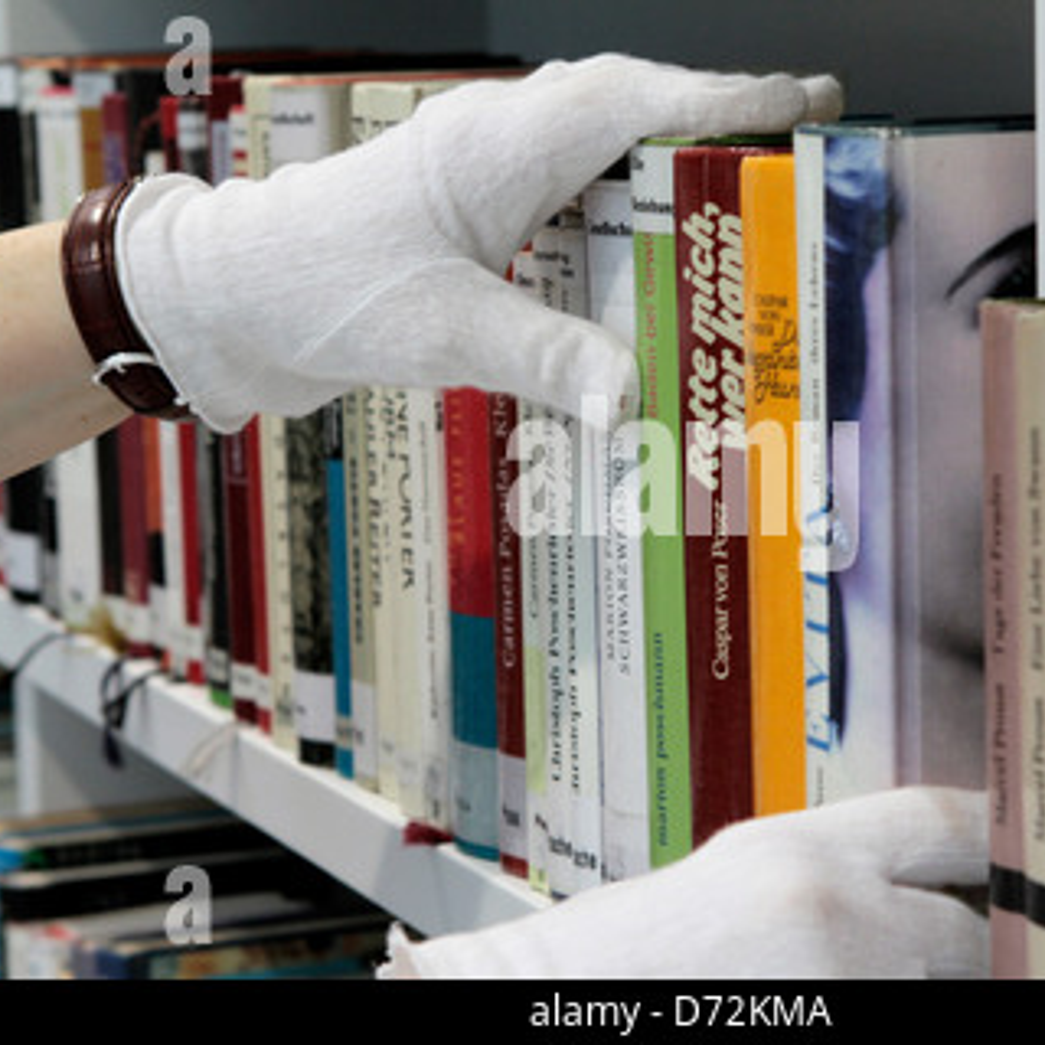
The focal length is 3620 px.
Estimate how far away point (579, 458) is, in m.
1.07
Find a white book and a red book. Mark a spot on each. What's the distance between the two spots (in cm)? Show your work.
White book: pixel (622, 553), depth: about 105.9 cm
Red book: pixel (713, 484), depth: about 101.9 cm
Offset across the image: about 3.3 cm
Depth offset = 105.9 - 101.9 = 4.0 cm
Straight-line distance = sqrt(offset across the image^2 + depth offset^2) = sqrt(3.3^2 + 4.0^2) = 5.2 cm
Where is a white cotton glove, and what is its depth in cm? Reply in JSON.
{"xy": [416, 246], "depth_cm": 107.4}
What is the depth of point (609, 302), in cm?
106.4
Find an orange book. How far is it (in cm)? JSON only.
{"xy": [775, 488], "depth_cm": 99.9}
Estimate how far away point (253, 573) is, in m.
1.34
